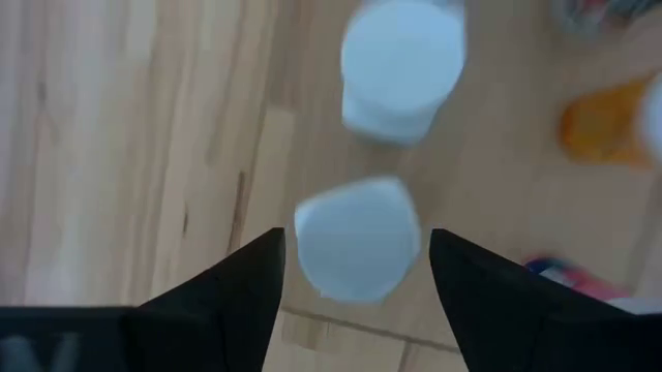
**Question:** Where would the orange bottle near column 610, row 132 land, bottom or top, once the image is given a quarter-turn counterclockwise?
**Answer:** top

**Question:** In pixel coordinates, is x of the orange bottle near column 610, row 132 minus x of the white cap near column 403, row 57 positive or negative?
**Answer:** positive

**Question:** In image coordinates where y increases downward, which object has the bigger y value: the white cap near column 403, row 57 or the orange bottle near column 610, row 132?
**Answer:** the orange bottle

